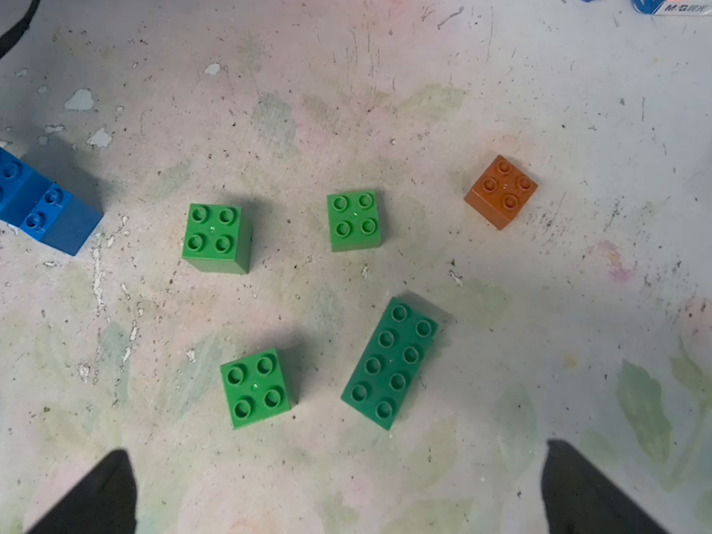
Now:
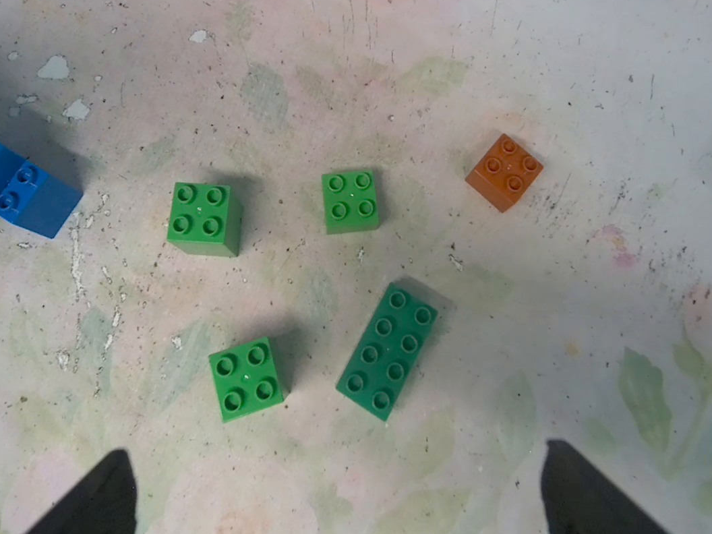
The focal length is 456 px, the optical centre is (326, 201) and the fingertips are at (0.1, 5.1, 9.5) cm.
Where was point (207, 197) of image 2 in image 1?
[220, 217]
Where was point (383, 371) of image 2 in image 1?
[386, 381]
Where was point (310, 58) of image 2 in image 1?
[316, 87]
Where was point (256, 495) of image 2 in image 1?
[265, 503]
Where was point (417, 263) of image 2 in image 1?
[418, 279]
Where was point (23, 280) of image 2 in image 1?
[48, 296]
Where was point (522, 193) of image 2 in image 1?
[518, 211]
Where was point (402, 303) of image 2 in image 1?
[404, 316]
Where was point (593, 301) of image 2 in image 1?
[590, 314]
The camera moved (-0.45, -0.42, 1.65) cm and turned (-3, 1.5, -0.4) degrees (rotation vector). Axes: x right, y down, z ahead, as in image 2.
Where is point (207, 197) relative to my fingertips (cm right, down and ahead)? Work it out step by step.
Match in image 1: (220, 217)
Lens distortion: small
Corrected for the turn = (220, 217) rotated by (3, -1.5, 0.4) degrees = (207, 192)
Disparity in y = 192 - 197 = -5 px, too small to triangulate
Estimated depth ≈ 25.2 cm
Right of the camera = (x - centre x) × depth / focal length = (207 - 326) × 25.2 / 456 = -6.6 cm
Down from the camera = (y - centre y) × depth / focal length = (197 - 201) × 25.2 / 456 = -0.2 cm
Offset = (right, down, depth) - fingertips = (-6.6, -0.2, 25.2) - (0.1, 5.1, 9.5) = (-6.7, -5.3, 15.7) cm
Would closing now pinch that exact spot? no
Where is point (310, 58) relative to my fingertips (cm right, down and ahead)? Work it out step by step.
Match in image 1: (316, 87)
Lens distortion: small
Corrected for the turn = (316, 87) rotated by (3, -1.5, 0.4) degrees = (305, 61)
Disparity in x = 305 - 310 = -5 px, too small to triangulate
Estimated depth ≈ 32.0 cm
Right of the camera ≈ -1.1 cm
Down from the camera ≈ -9.4 cm
Offset = (right, down, depth) - fingertips = (-1.1, -9.4, 32.0) - (0.1, 5.1, 9.5) = (-1.2, -14.5, 22.5) cm
Would closing now pinch that exact spot? no
